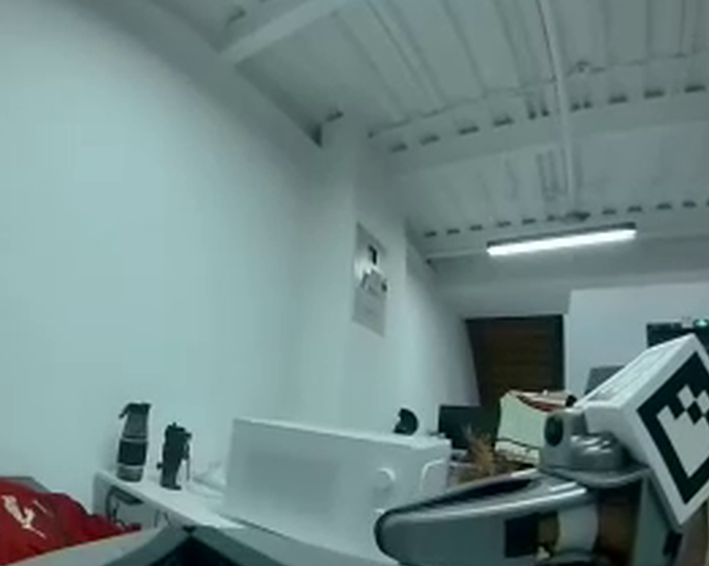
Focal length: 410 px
Does pixel 409,291 or pixel 288,66 sit farther from the camera?
1) pixel 288,66 2) pixel 409,291
2) pixel 409,291
What distance is there between pixel 71,264 and pixel 258,266?
1) 1.80 m 2) 0.95 m
2) 0.95 m
Out of pixel 71,264 and pixel 258,266, which is closer in?
1) pixel 258,266 2) pixel 71,264
2) pixel 71,264
Give the depth of pixel 415,12 relative to the camera.
1) 1.91 m 2) 3.18 m
1) 1.91 m
